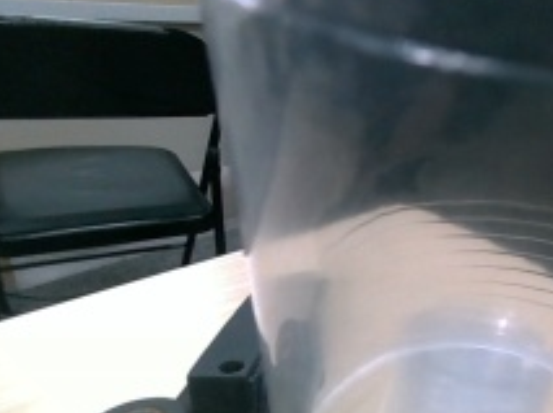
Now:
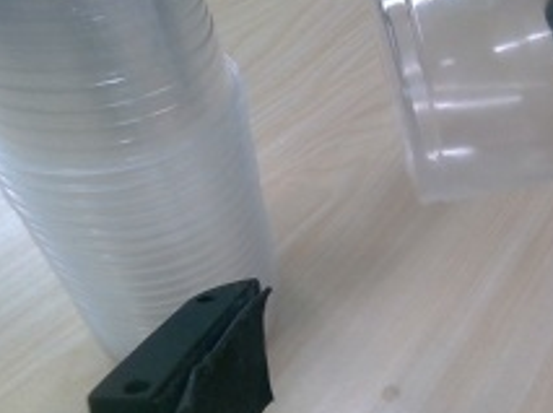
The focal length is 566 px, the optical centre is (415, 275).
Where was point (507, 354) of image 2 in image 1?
out of view
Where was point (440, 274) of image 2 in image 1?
out of view
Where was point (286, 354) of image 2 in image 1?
out of view
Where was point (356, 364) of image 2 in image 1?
out of view
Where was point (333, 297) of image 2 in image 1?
out of view
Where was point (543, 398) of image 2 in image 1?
out of view
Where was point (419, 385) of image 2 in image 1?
out of view
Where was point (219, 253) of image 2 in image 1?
out of view
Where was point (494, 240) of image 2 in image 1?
out of view
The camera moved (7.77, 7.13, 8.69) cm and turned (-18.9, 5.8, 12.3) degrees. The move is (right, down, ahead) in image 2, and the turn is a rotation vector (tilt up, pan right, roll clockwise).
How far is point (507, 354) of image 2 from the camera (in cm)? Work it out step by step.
In image 1: out of view, so can't triangulate
Depth ~ 21.8 cm
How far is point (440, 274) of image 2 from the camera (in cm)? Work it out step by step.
In image 1: out of view, so can't triangulate
Depth ~ 24.3 cm
